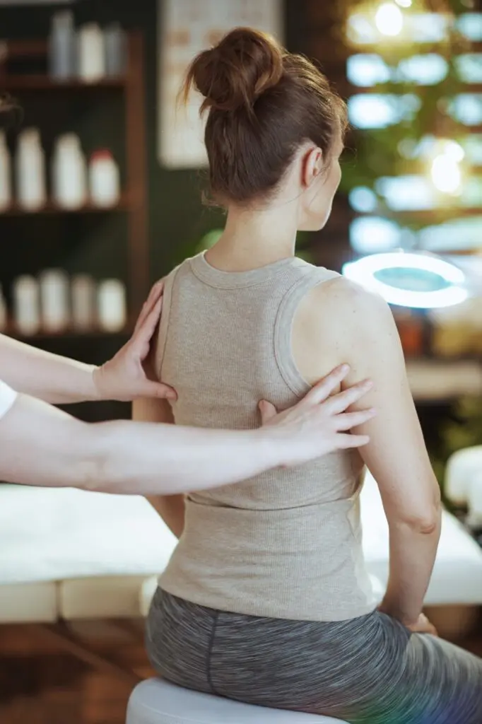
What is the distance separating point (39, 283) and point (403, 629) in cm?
312

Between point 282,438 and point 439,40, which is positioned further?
point 439,40

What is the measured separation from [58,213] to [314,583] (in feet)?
10.4

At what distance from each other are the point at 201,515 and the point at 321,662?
264 millimetres

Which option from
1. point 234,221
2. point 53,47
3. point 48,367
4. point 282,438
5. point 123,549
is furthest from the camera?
point 53,47

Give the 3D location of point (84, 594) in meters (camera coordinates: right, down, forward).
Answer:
(-0.35, 0.52, 1.98)

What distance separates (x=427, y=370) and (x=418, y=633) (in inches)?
118

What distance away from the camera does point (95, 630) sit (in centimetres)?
250

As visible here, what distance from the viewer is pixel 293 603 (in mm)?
1203

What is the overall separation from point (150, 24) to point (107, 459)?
3654 millimetres

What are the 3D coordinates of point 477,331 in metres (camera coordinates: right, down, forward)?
(1.14, -0.15, 4.28)

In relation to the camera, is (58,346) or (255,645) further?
(58,346)

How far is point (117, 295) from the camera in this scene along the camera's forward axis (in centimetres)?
397

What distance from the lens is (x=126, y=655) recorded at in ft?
8.95

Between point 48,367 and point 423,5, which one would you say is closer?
point 48,367

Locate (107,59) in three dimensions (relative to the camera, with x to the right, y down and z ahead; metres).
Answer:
(-0.60, -1.36, 3.97)

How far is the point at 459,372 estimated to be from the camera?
14.0 ft

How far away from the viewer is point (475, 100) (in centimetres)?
417

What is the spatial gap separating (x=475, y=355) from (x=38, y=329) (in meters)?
2.06

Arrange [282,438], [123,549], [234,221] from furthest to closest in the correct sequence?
[123,549], [234,221], [282,438]

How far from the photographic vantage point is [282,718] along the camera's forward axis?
1.21m

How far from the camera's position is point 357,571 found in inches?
49.6

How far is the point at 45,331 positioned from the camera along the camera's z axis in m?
3.94
